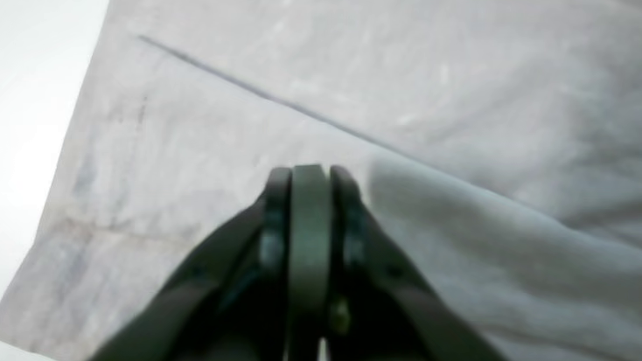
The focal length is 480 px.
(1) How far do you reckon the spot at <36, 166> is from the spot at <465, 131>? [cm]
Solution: 18.4 centimeters
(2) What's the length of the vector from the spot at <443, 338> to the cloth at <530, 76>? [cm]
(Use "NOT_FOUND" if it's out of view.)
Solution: 16.2 centimeters
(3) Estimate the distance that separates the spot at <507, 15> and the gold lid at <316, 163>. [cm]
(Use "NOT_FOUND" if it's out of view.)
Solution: NOT_FOUND
